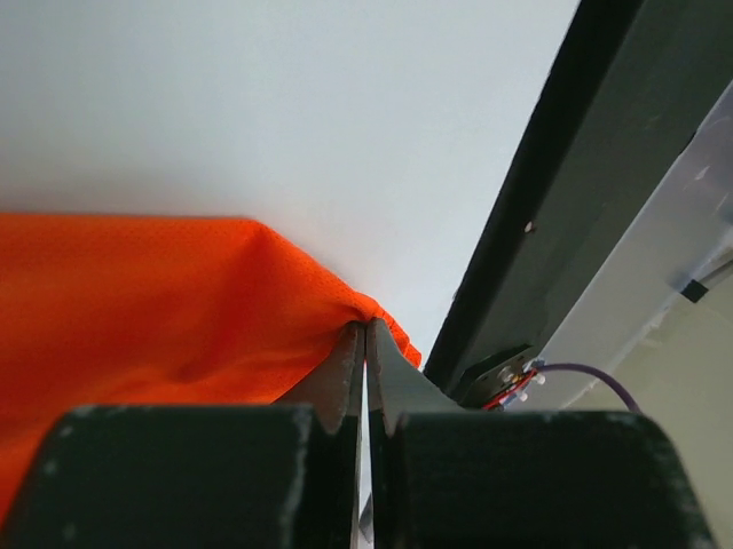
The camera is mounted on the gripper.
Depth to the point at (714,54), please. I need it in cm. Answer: About 19.4 cm
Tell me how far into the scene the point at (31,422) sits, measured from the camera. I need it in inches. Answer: About 4.3 in
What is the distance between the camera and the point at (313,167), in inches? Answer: About 4.7 in
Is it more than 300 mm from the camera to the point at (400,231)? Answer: No
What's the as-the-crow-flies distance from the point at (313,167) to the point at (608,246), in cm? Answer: About 25.3 cm
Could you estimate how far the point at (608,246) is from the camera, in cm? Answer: About 29.6 cm
